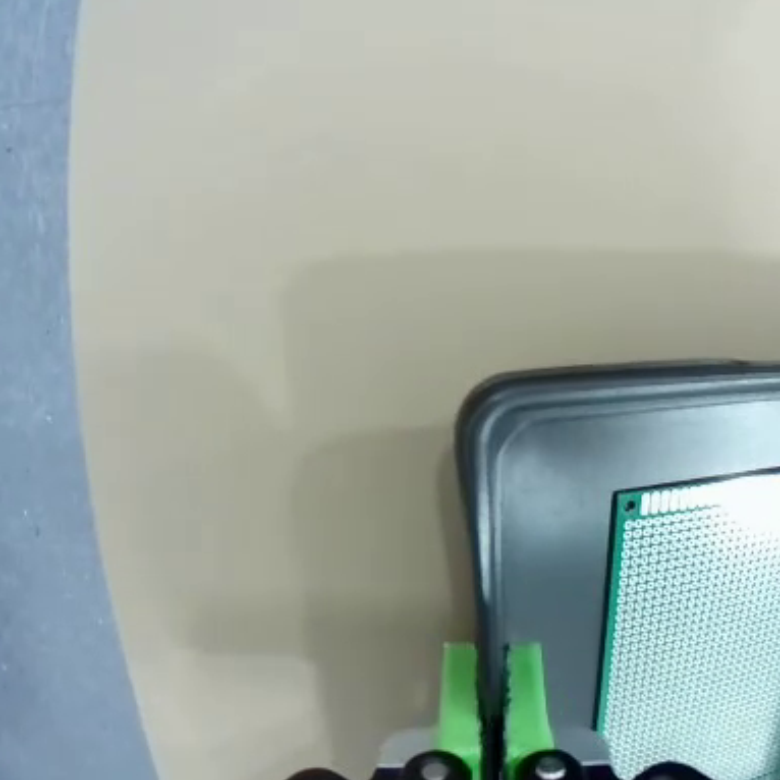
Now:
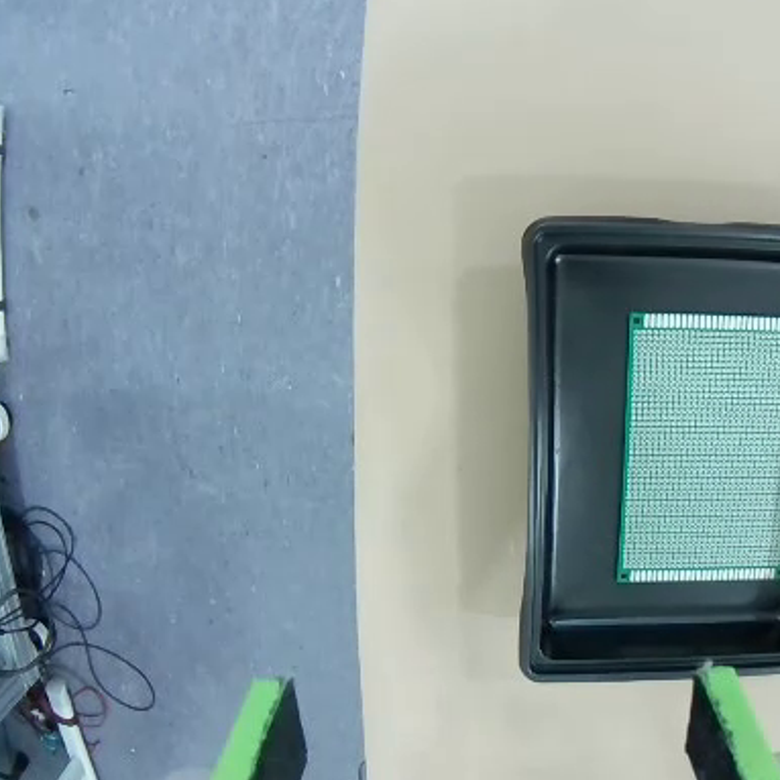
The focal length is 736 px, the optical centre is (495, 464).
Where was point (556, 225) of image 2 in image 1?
[532, 397]
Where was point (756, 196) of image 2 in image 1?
out of view
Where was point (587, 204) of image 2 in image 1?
[547, 307]
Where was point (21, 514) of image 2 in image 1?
out of view
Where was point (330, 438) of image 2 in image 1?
hidden
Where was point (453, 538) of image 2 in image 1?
out of view
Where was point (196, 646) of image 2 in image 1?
out of view
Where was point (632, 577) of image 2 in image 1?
out of view
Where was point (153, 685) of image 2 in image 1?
out of view
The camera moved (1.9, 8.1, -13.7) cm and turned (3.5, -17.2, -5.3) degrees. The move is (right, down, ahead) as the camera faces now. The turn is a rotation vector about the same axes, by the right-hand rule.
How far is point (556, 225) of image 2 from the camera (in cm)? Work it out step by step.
In image 1: (532, 397)
Lens distortion: too large to triangulate
Depth by eye: about 24.7 cm
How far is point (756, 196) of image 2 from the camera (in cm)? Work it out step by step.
In image 1: out of view, so can't triangulate
Depth by eye: about 26.9 cm
